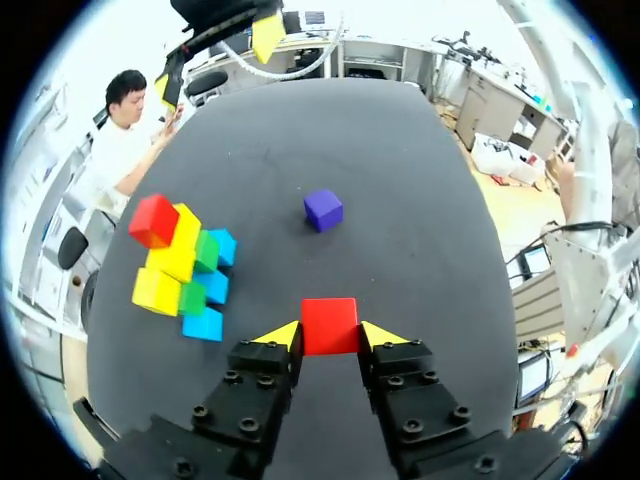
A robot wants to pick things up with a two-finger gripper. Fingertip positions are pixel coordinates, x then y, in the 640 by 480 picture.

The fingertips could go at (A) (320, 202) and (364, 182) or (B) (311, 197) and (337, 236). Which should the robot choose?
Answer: B

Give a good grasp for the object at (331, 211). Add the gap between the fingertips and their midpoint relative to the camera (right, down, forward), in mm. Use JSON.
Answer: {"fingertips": [[292, 227], [355, 205]], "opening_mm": 78, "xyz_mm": [-6, -33, 238]}

